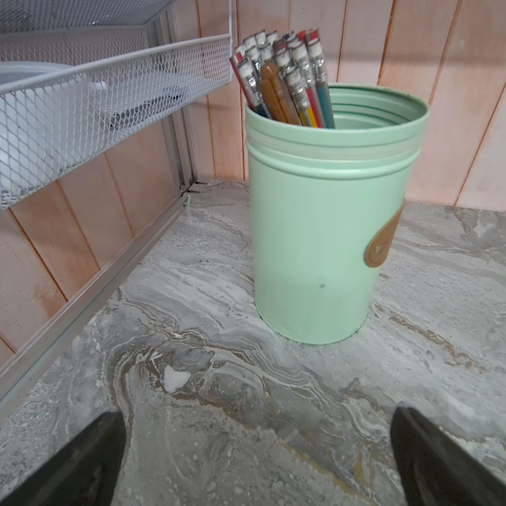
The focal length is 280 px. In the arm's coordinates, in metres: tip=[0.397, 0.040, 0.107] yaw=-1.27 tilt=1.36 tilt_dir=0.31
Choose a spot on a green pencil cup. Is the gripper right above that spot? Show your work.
Green pencil cup: pixel (316, 227)
Spot straight below the gripper: (263, 503)
Gap right in the picture: about 0.034 m
Gap up in the picture: about 0.098 m
Picture right, in the arm's axes = (cos(yaw), sin(yaw)) = (cos(-1.27), sin(-1.27)) = (0.296, -0.955)
Picture up, in the arm's axes = (-sin(yaw), cos(yaw)) = (0.955, 0.296)
Move = gap right * picture right + gap up * picture up = 0.034 * (0.296, -0.955) + 0.098 * (0.955, 0.296) = (0.104, -0.003) m
Goal = tip + move = (0.397, 0.040) + (0.104, -0.003) = (0.501, 0.037) m
Distance to move = sqrt(0.104^2 + (-0.003)^2) = 0.104 m
Lined up (within 0.02 m)? 0.104 >= 0.02, so no
